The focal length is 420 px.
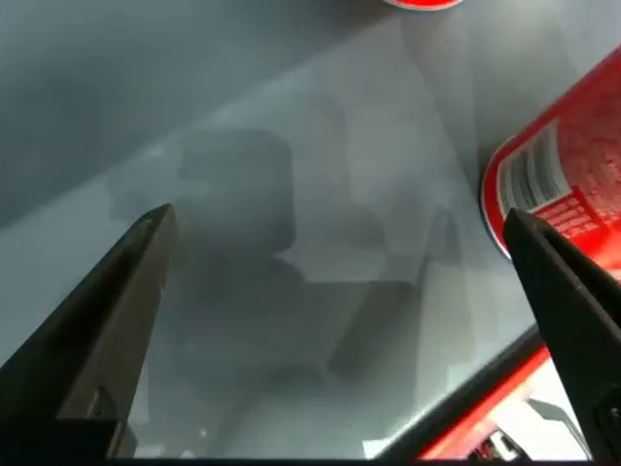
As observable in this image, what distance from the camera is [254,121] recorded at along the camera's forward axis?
176 millimetres

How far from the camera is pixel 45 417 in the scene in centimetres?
6.5

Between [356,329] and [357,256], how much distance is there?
0.027m

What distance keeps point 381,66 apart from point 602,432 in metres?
0.157

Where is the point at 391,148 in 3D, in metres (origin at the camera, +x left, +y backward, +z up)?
(-0.034, -0.178, 0.035)

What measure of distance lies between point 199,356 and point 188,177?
68 millimetres

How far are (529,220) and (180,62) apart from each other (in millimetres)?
149

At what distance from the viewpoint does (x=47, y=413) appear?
0.066m

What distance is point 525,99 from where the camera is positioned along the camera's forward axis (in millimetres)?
191

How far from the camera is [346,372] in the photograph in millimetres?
152

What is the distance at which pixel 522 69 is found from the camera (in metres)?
0.195

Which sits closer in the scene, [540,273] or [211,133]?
[540,273]

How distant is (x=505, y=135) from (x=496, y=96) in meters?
0.019

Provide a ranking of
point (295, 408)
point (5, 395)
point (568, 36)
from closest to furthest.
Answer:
point (5, 395)
point (295, 408)
point (568, 36)

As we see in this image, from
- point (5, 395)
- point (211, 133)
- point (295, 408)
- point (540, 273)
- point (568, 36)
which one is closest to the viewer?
point (5, 395)

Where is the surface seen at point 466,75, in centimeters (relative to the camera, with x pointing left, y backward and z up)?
(-7.0, -19.1, 7.0)

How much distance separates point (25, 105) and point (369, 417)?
0.179m

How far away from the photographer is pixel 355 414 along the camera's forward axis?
0.148 metres

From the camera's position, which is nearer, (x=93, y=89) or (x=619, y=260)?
(x=619, y=260)

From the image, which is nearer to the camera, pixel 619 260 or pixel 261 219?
pixel 619 260

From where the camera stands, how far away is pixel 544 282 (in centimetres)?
10.6

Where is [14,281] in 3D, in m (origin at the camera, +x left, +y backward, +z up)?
(0.106, -0.151, -0.017)

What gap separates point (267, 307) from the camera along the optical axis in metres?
0.157
